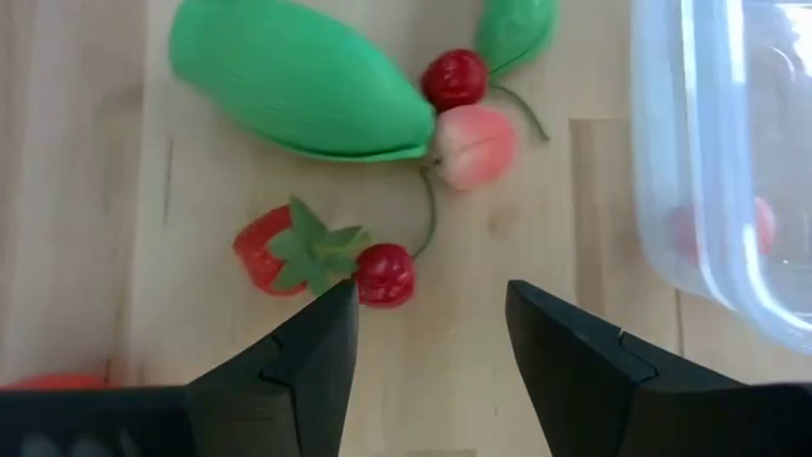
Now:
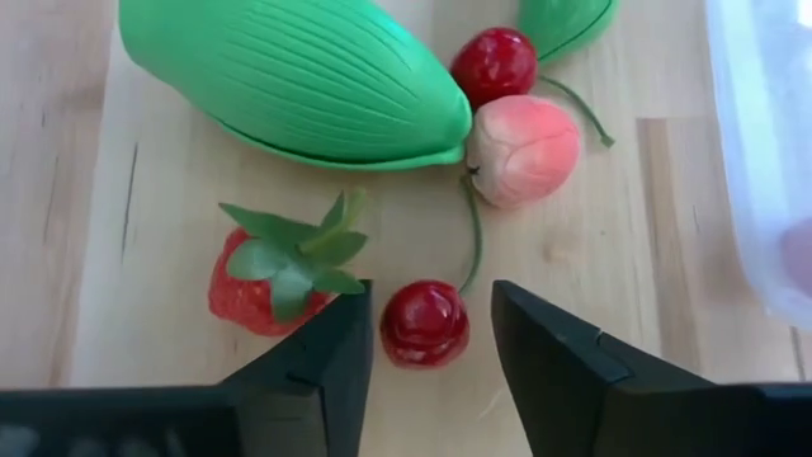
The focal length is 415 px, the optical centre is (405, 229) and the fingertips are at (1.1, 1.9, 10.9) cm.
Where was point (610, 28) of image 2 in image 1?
[549, 49]
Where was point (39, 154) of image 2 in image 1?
[95, 146]
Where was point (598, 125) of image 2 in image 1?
[538, 124]
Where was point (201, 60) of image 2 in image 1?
[233, 80]
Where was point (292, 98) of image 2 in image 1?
[300, 109]
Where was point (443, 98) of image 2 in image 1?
[411, 109]
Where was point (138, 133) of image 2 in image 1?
[172, 131]
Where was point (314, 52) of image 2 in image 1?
[316, 76]
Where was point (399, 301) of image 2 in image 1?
[365, 257]
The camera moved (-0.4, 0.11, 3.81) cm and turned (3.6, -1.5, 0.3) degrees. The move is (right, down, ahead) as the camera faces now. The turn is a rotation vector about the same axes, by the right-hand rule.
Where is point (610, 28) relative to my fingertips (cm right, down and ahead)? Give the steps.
Same point in image 1: (549, 49)
Lens distortion: small
With the camera's turn undone = (549, 49) rotated by (-3.6, 1.5, -0.3) degrees = (557, 77)
Parallax in x = 557 - 610 = -53 px
Pixels from centre = 557 - 405 = 152 px
Depth = (focal length * move right - pixels from centre * move ahead) / parallax = (415 * (-0.4) - 152 * 3.81) / (-53) = (-166 - 579.12) / (-53) = -745.12 / (-53) = 14.1 cm
Right of the camera ≈ 7.1 cm
Down from the camera ≈ -6.9 cm
Offset = (right, down, depth) - fingertips = (7.1, -6.9, 14.1) - (1.1, 1.9, 10.9) = (6.0, -8.8, 3.2) cm
Would the fingertips close on that exact spot? no
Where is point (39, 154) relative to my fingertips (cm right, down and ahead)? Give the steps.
Same point in image 1: (95, 146)
Lens distortion: small
With the camera's turn undone = (95, 146) rotated by (-3.6, 1.5, -0.3) degrees = (114, 176)
Parallax in x = 114 - 39 = 75 px
Pixels from centre = 114 - 405 = -291 px
Depth = (focal length * move right - pixels from centre * move ahead) / parallax = (415 * (-0.4) - (-291) * 3.81) / 75 = (-166 - (-1108.71)) / 75 = 942.71 / 75 = 12.6 cm
Right of the camera ≈ -11.3 cm
Down from the camera ≈ -2.3 cm
Offset = (right, down, depth) - fingertips = (-11.3, -2.3, 12.6) - (1.1, 1.9, 10.9) = (-12.4, -4.2, 1.7) cm
Would the fingertips close on that exact spot? no
